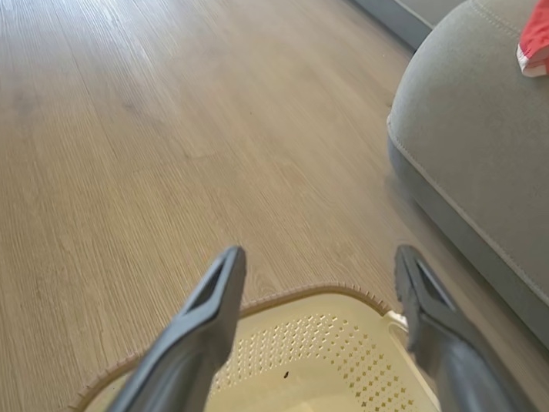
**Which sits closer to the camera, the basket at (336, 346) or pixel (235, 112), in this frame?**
The basket at (336, 346).

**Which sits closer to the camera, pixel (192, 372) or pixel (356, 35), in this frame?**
Pixel (192, 372).

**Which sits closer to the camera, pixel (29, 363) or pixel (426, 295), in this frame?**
Pixel (426, 295).

